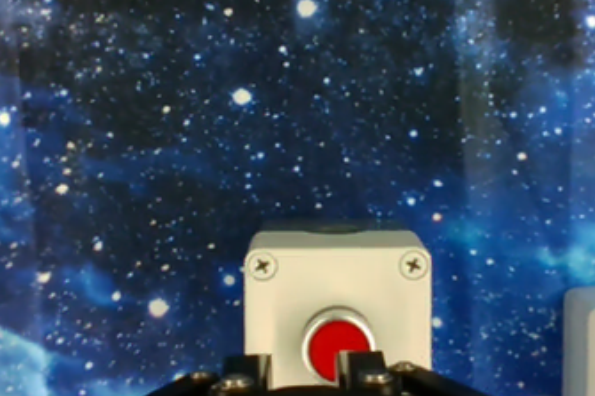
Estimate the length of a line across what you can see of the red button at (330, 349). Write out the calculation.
Real span ≈ 2.3 cm
Endpoints: (313, 366), (357, 326)
Span in pixels = √((357 - 313)² + (366 - 326)²) = 59 px
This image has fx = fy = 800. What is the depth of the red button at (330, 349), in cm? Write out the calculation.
Depth = focal length × real span / span in pixels = 800 × 2.3 / 59 = 31.2 cm
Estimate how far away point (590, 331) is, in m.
0.366
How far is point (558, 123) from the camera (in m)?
0.397
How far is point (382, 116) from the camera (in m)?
0.397
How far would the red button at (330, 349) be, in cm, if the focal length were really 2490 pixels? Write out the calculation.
Depth = focal length × real span / span in pixels = 2490 × 2.3 / 59 = 97.1 cm
